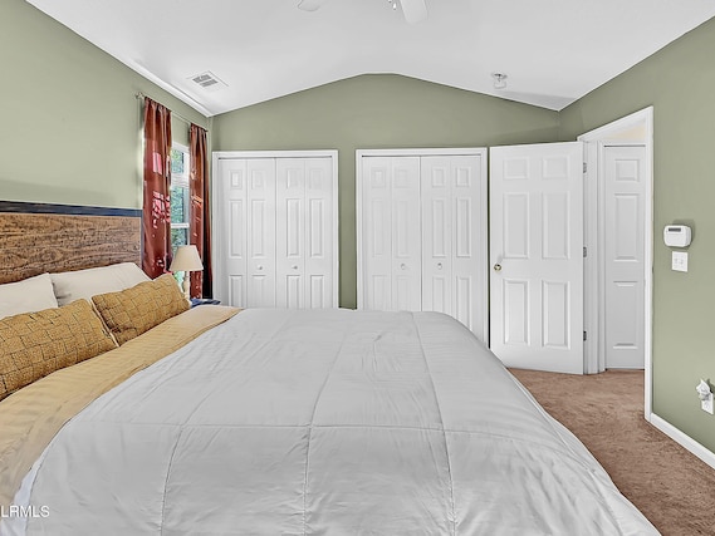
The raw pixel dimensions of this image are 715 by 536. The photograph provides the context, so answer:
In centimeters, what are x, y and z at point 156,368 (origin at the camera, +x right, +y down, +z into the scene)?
(-76, 38, 183)

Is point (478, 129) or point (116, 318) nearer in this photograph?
point (116, 318)

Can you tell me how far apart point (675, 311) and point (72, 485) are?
10.6ft

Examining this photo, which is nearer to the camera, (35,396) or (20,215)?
(35,396)

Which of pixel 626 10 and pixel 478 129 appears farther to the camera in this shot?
pixel 478 129

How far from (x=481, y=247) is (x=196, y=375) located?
352 cm

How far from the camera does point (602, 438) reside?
302 centimetres

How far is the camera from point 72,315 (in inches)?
76.9

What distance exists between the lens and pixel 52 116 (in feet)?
8.84

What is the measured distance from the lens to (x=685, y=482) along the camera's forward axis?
2.50m

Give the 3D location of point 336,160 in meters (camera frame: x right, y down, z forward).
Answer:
(-0.21, -1.07, 4.83)

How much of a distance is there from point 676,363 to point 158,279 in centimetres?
319

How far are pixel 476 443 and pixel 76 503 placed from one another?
3.53 ft

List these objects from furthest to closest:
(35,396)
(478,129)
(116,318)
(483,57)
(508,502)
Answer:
1. (478,129)
2. (483,57)
3. (116,318)
4. (35,396)
5. (508,502)

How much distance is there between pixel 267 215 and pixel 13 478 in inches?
147

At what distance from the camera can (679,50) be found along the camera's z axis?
115 inches

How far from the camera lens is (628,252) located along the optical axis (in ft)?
14.6

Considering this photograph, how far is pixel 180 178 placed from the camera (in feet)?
14.4

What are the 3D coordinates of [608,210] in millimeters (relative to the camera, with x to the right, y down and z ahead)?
(2249, -518, 4402)

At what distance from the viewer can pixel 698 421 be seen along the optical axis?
280cm

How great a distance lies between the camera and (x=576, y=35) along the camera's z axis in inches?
125

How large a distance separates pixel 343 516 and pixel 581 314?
366 centimetres

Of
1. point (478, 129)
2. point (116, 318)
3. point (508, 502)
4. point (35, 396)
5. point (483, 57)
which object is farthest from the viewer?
point (478, 129)
